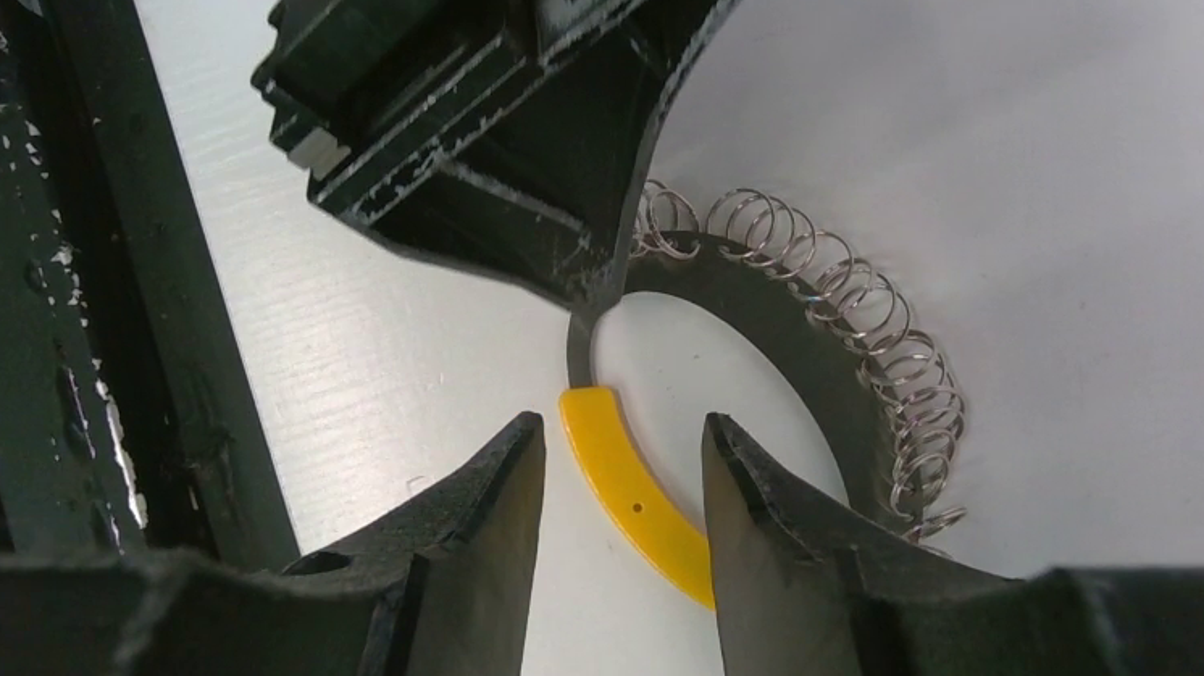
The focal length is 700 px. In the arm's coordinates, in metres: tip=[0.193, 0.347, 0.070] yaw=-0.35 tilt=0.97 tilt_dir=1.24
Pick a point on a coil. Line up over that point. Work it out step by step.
Coil: at (854, 302)
Spot straight below the gripper: (627, 419)
Offset right in the picture ≈ 0.071 m
Offset up in the picture ≈ 0.036 m
Picture right, in the arm's axes = (cos(yaw), sin(yaw)) = (cos(-0.35), sin(-0.35)) = (0.939, -0.343)
Picture up, in the arm's axes = (-sin(yaw), cos(yaw)) = (0.343, 0.939)
Move = offset right × picture right + offset up × picture up = 0.071 × (0.939, -0.343) + 0.036 × (0.343, 0.939) = (0.079, 0.009) m
Target = tip + move = (0.193, 0.347) + (0.079, 0.009) = (0.272, 0.356) m
Length of the move = √(0.079² + 0.009²) = 0.080 m
Already lined up (within 0.02 m)? 0.080 ≥ 0.02, so no
